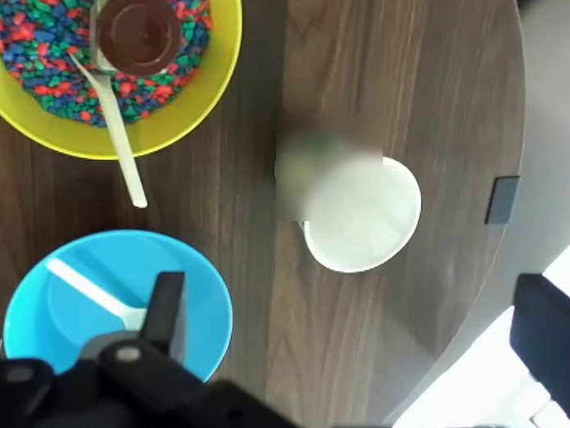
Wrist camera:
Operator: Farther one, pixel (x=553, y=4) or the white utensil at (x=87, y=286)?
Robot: pixel (x=553, y=4)
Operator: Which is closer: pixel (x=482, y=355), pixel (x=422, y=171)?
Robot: pixel (x=422, y=171)
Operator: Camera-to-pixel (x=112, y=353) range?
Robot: approx. 11.1 cm
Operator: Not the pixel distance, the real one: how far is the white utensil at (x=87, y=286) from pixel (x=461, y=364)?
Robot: approx. 76.4 cm
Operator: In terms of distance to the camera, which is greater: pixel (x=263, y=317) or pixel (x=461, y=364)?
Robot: pixel (x=461, y=364)
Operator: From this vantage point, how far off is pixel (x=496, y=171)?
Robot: approx. 60.2 cm
